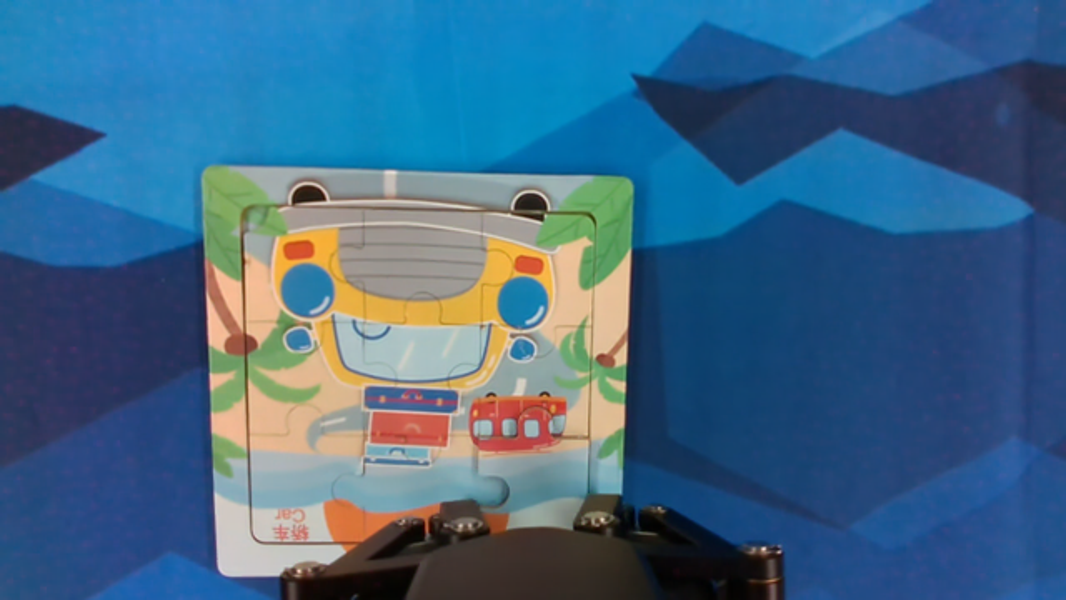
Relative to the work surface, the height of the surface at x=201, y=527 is 0.0 centimeters.
